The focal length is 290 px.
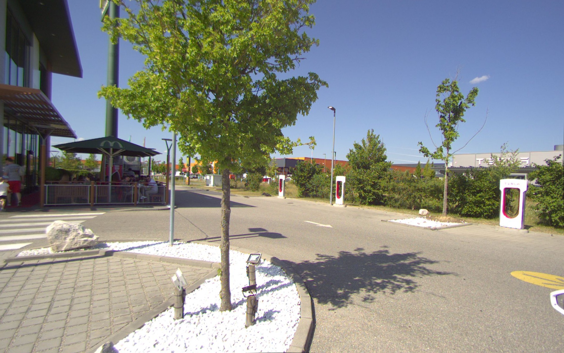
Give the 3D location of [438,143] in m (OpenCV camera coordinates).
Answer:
(7.48, -1.61, 14.03)

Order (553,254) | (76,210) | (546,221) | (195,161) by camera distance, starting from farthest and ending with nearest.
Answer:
(546,221) > (76,210) > (553,254) > (195,161)

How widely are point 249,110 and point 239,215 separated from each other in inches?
314

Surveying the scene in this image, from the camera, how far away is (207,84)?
2.66 metres

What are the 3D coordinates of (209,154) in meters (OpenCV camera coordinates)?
(-0.67, -0.21, 2.57)

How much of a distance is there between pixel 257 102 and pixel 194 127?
118 centimetres

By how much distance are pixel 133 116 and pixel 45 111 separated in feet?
48.2

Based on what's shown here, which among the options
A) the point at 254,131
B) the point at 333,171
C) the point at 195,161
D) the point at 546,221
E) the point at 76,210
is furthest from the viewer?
the point at 333,171

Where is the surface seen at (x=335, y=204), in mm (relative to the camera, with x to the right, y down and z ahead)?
(3169, 1522, 17833)

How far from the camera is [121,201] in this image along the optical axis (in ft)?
41.2

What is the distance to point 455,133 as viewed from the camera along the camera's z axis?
40.5 feet

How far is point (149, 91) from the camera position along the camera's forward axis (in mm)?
2213

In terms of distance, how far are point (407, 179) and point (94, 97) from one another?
56.2 feet

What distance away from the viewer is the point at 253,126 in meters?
2.88

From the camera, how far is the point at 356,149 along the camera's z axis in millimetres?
24306

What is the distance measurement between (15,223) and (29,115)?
981 cm

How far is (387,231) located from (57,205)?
12290 millimetres

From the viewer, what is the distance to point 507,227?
34.2ft

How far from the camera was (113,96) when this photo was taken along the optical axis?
2941 mm

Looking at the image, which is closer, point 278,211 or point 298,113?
point 298,113

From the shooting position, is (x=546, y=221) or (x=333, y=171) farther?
(x=333, y=171)

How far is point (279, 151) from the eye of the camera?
2.80 metres

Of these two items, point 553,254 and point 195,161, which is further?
point 553,254
